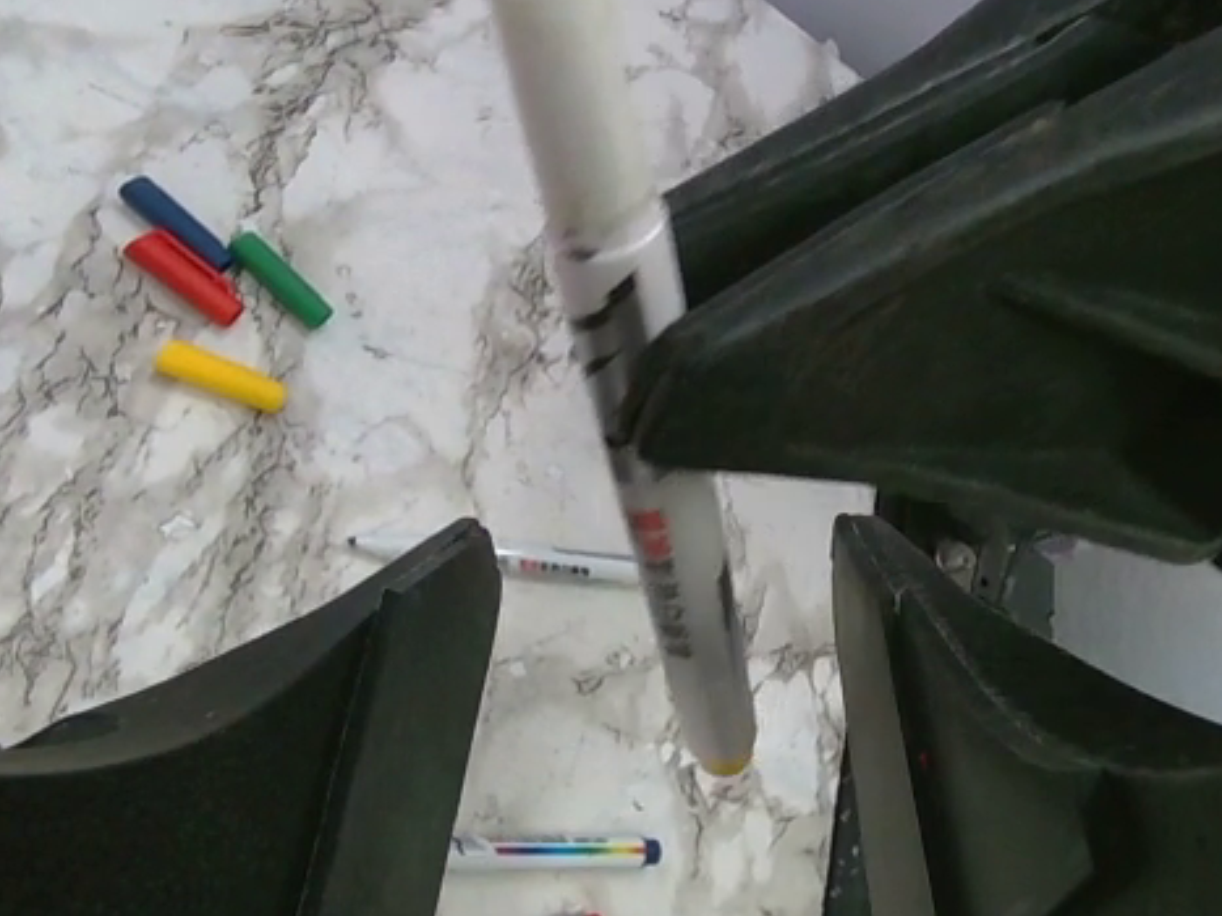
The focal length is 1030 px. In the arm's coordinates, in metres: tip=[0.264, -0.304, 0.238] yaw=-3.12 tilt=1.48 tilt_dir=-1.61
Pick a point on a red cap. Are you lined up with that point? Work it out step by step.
Red cap: pixel (158, 252)
Spot straight below the gripper: (661, 539)
Gap right in the picture ≈ -0.082 m
Gap up in the picture ≈ 0.172 m
Picture right, in the arm's axes = (cos(yaw), sin(yaw)) = (cos(-3.12), sin(-3.12)) = (-1.000, -0.022)
Picture up, in the arm's axes = (-sin(yaw), cos(yaw)) = (0.022, -1.000)
Move = gap right * picture right + gap up * picture up = -0.082 * (-1.000, -0.022) + 0.172 * (0.022, -1.000) = (0.086, -0.170) m
New position = tip + move = (0.264, -0.304) + (0.086, -0.170) = (0.350, -0.474) m
Distance to move = sqrt(0.086^2 + (-0.170)^2) = 0.191 m
Lined up (within 0.02 m)? 0.191 >= 0.02, so no
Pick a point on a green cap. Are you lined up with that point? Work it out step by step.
Green cap: pixel (249, 252)
Spot straight below the gripper: (661, 539)
Gap right in the picture ≈ -0.055 m
Gap up in the picture ≈ 0.185 m
Picture right, in the arm's axes = (cos(yaw), sin(yaw)) = (cos(-3.12), sin(-3.12)) = (-1.000, -0.022)
Picture up, in the arm's axes = (-sin(yaw), cos(yaw)) = (0.022, -1.000)
Move = gap right * picture right + gap up * picture up = -0.055 * (-1.000, -0.022) + 0.185 * (0.022, -1.000) = (0.059, -0.184) m
New position = tip + move = (0.264, -0.304) + (0.059, -0.184) = (0.323, -0.488) m
Distance to move = sqrt(0.059^2 + (-0.184)^2) = 0.193 m
Lined up (within 0.02 m)? 0.193 >= 0.02, so no
